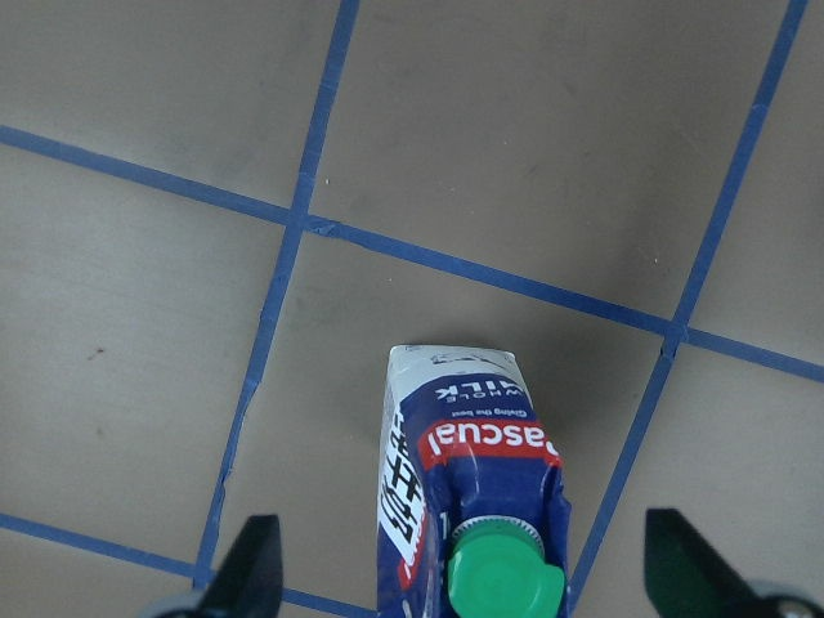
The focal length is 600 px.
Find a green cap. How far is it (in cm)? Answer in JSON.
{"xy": [502, 578], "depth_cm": 17.8}
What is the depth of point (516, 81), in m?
0.333
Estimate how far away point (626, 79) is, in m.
0.334
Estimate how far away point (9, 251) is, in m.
0.348
